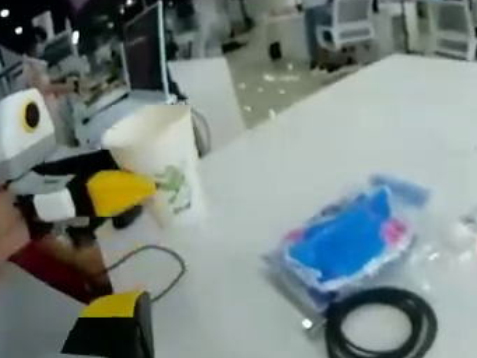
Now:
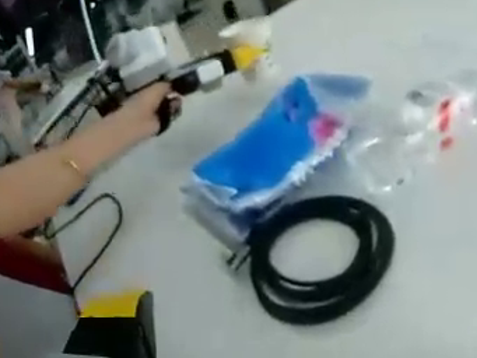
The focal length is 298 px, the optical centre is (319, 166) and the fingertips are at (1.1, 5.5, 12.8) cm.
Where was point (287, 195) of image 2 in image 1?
[360, 283]
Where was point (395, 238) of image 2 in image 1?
[438, 326]
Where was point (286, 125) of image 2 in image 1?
[364, 225]
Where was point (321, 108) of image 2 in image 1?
[392, 214]
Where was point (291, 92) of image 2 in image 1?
[374, 201]
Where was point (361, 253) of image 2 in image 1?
[413, 334]
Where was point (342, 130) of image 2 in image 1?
[407, 236]
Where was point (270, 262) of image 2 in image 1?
[342, 332]
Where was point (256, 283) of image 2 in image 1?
[329, 347]
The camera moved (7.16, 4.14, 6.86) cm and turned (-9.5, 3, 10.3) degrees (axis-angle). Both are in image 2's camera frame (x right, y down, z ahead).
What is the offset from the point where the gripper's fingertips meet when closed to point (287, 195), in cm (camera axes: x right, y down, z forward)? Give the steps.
In image 1: (360, 283)
Lens distortion: small
Without the rotation = (360, 283) rotated by (9.5, -3, -10.3) degrees = (358, 221)
Disparity in x = 358 - 287 = 71 px
Pixels from centre = 358 - 319 = 39 px
Depth = (focal length × move right - pixels from centre × move ahead) / disparity = (298 × 7.16 - 39 × 6.86) / 71 = (2133.68 - 267.54) / 71 = 1866.14 / 71 = 26.3 cm
Right of the camera = (x - centre x) × depth / focal length = (287 - 319) × 26.3 / 298 = -2.8 cm
Down from the camera = (y - centre y) × depth / focal length = (195 - 166) × 26.3 / 298 = 2.6 cm
From the fingertips = (right, down, depth) - fingertips = (-2.8, 2.6, 26.3) - (1.1, 5.5, 12.8) = (-3.9, -2.9, 13.5) cm
Between the fingers? no
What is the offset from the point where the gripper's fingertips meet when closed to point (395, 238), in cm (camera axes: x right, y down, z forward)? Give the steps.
In image 1: (438, 326)
Lens distortion: too large to triangulate
Depth ≈ 20.8 cm
Right of the camera ≈ 5.5 cm
Down from the camera ≈ 5.3 cm
From the fingertips = (right, down, depth) - fingertips = (5.5, 5.3, 20.8) - (1.1, 5.5, 12.8) = (4.4, -0.2, 8.0) cm
Between the fingers? no
